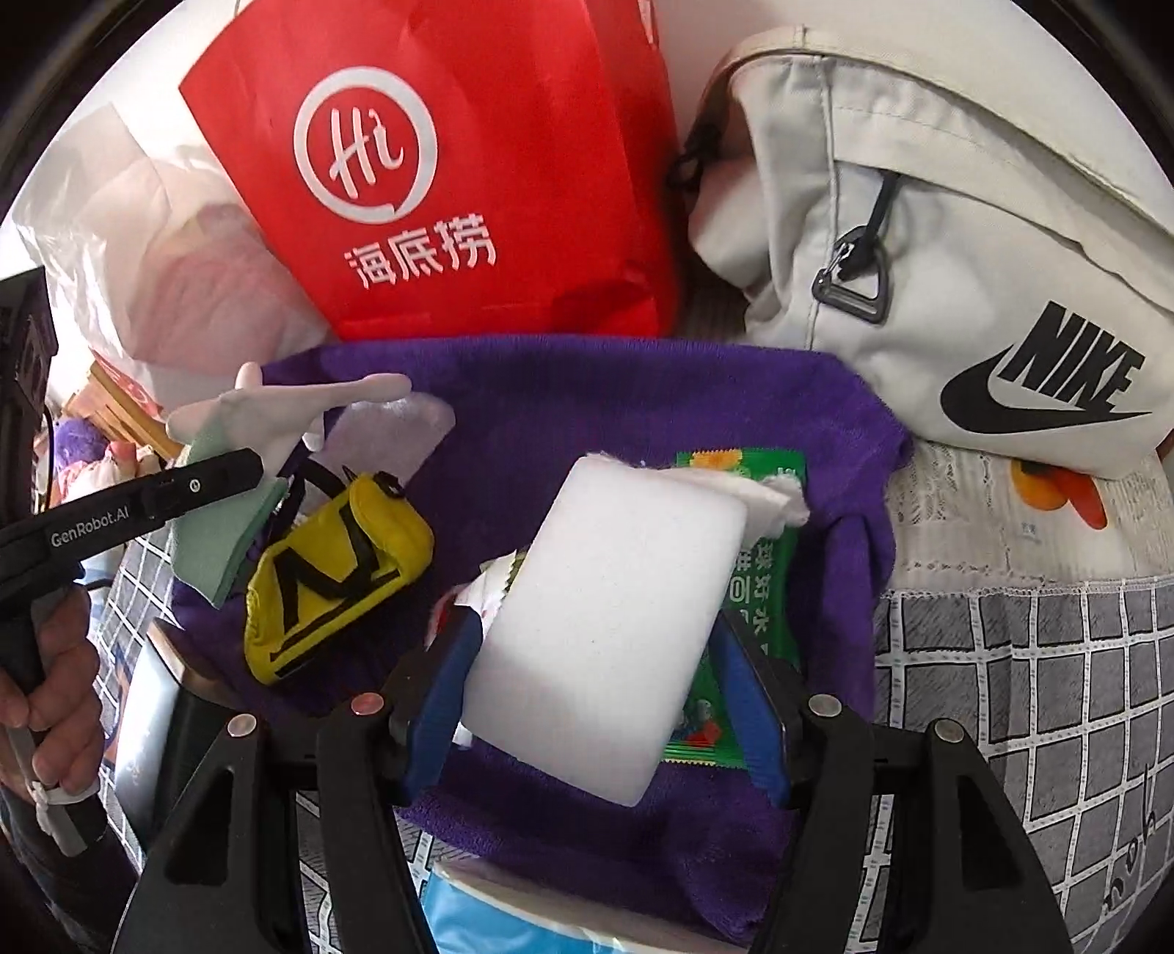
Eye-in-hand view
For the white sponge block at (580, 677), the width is 0.047 metres.
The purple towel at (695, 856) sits 0.101 metres from the camera.
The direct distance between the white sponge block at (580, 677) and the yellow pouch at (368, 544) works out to 0.129 metres.
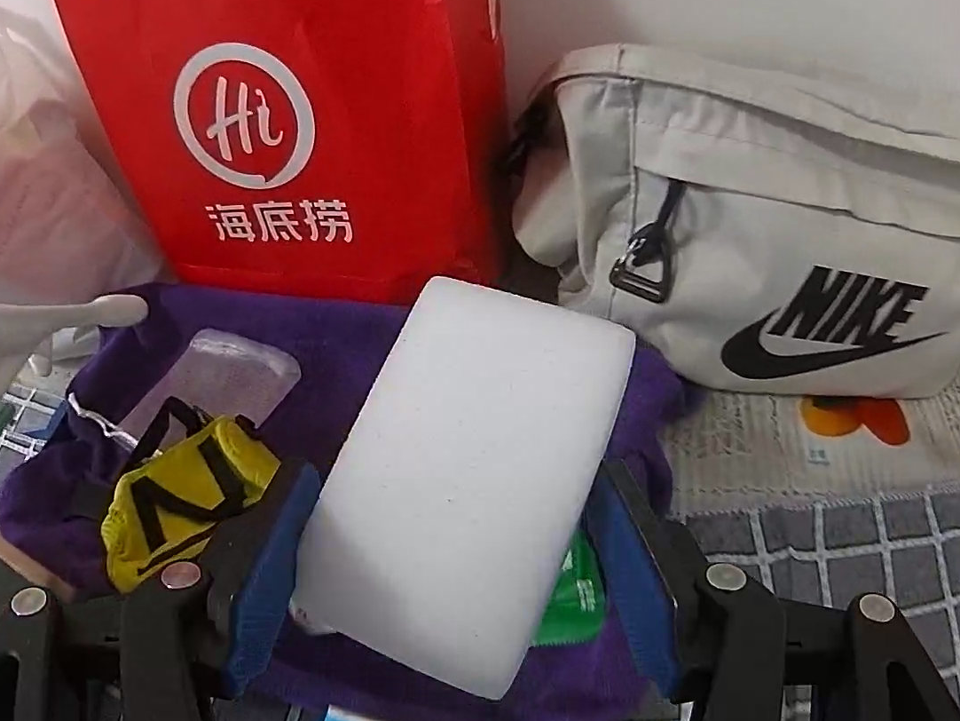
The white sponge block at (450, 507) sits 0.097 metres from the camera.
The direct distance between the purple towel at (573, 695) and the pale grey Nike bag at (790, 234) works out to 0.219 metres.
